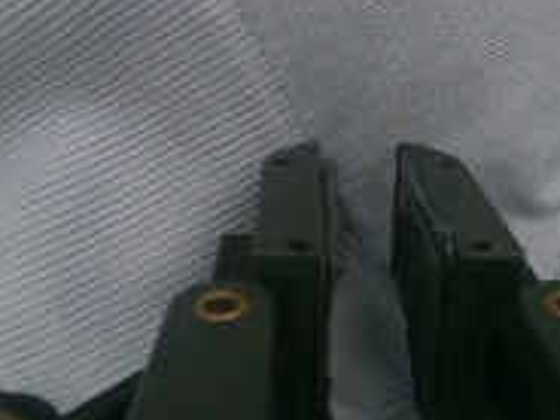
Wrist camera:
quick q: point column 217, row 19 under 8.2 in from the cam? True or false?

True

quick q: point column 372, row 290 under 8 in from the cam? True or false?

True

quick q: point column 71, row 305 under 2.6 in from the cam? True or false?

False

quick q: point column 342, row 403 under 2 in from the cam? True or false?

False

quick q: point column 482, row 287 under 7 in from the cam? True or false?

True

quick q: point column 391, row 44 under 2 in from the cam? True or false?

False

